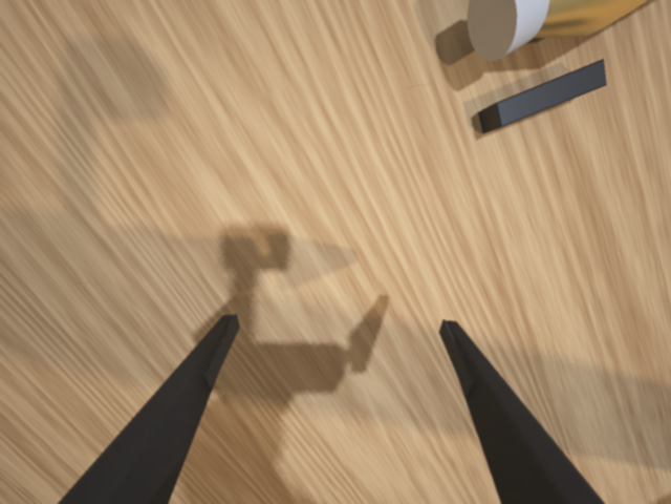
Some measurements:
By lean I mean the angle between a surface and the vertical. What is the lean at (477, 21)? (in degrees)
0
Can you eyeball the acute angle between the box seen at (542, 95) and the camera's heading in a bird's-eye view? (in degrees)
72
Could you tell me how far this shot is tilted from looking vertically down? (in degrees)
14
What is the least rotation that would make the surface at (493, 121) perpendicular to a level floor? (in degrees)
1
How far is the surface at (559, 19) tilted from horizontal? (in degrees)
70
